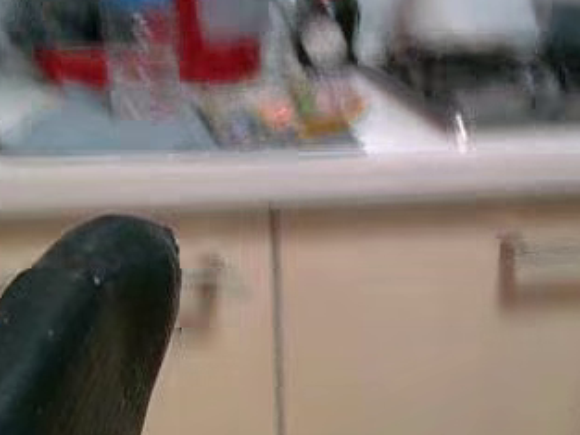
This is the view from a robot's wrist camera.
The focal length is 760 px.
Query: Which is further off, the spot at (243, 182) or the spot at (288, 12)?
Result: Farther: the spot at (288, 12)
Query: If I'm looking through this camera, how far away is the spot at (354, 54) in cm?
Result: Approximately 97.4 cm.
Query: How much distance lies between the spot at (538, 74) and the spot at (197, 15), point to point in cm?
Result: About 38.5 cm apart.
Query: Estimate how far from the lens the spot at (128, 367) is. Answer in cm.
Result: 8.5 cm, roughly.
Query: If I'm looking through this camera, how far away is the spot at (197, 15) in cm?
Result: Roughly 83.0 cm.
